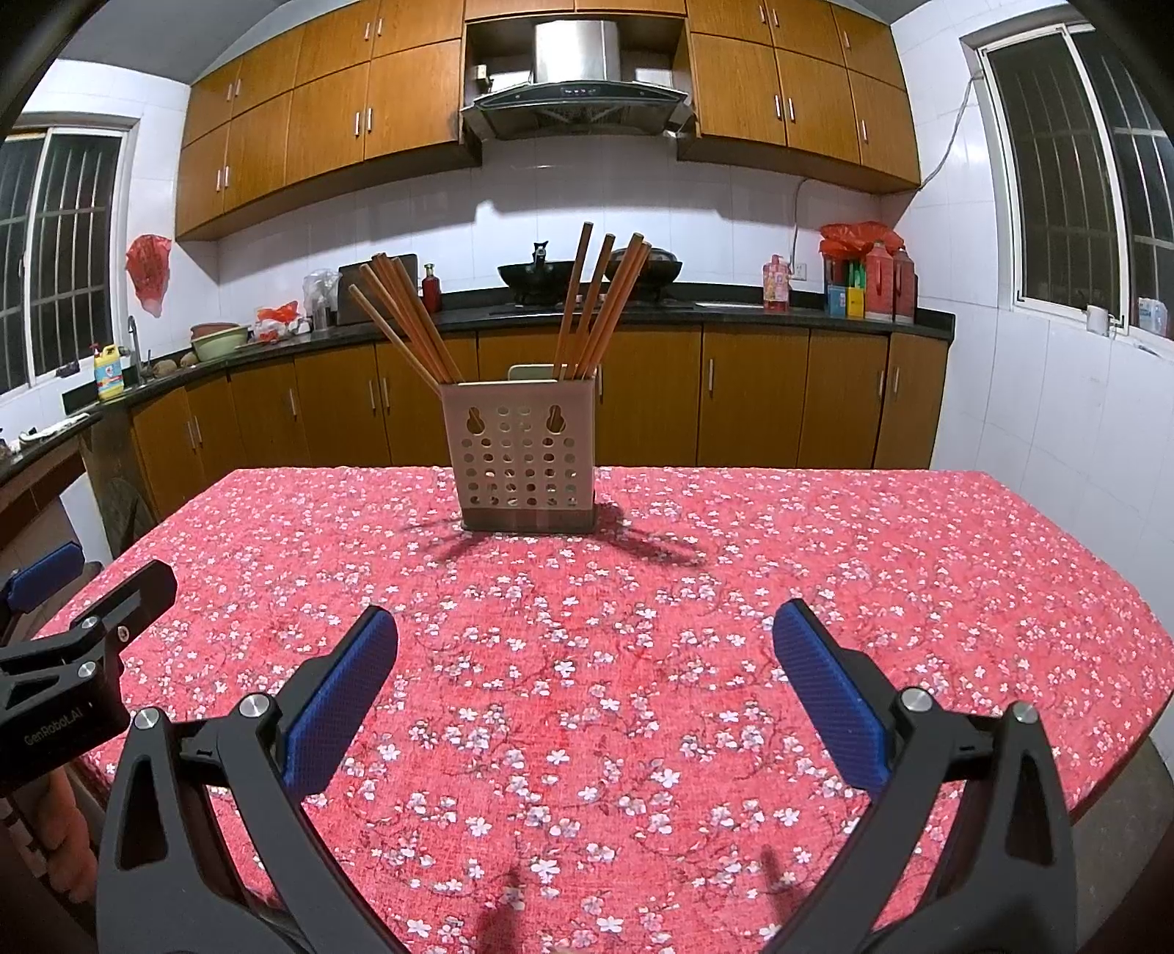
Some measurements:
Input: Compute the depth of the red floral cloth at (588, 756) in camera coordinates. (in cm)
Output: 20.4
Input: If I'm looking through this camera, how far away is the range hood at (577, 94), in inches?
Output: 47.6
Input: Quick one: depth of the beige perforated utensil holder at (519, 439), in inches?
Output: 15.1
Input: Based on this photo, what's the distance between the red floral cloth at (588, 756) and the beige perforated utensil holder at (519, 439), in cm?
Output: 25.9
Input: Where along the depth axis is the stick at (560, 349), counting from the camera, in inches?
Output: 13.6
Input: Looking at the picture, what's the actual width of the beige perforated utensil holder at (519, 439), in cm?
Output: 12.8
